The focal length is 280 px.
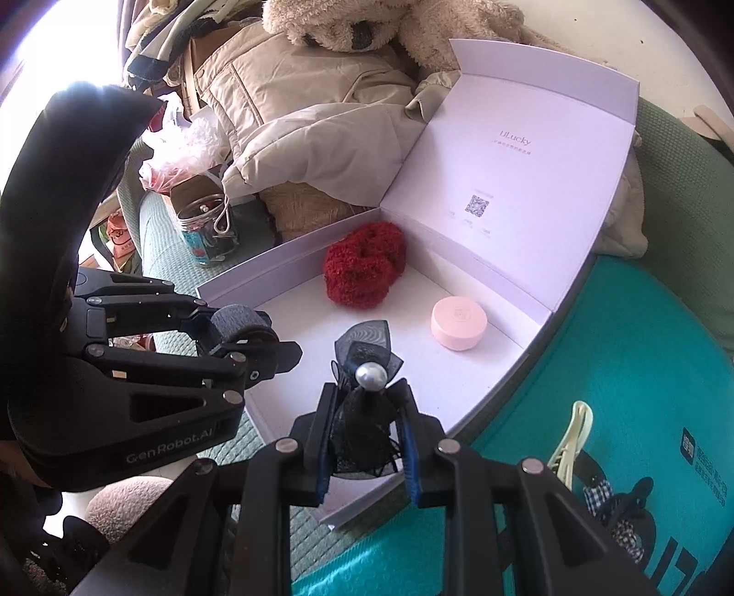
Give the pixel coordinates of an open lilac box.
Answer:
(505, 362)

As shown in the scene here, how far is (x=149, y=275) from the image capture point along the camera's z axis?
390mm

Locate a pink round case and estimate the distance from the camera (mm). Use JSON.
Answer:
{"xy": [459, 323], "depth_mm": 234}

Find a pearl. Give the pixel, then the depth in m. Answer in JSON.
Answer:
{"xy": [367, 367], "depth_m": 0.099}

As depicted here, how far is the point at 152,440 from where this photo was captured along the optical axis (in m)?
0.057

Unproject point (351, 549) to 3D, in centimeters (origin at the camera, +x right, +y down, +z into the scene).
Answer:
(-0.9, 14.8, 13.4)

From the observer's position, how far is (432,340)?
24.9cm

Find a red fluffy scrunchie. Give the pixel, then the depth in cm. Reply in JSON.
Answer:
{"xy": [365, 264], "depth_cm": 25.4}

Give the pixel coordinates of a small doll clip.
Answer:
[615, 509]

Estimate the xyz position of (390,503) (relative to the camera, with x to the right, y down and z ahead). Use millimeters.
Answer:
(17, 125, 159)

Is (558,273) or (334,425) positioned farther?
(558,273)

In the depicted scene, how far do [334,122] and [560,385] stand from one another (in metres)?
0.335

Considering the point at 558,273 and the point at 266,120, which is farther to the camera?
the point at 266,120

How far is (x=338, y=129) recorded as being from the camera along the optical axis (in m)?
0.238

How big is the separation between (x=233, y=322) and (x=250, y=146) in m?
0.219

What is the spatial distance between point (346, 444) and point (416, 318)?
0.636 ft

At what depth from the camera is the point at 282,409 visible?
21.0 centimetres

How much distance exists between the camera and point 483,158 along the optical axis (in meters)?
0.235

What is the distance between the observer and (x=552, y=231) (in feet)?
0.636

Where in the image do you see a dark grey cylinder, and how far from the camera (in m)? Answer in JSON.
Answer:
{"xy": [241, 321], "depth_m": 0.135}

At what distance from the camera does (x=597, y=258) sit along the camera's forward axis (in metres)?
0.333

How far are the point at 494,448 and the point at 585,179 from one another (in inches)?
9.52

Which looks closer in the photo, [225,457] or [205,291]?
[225,457]
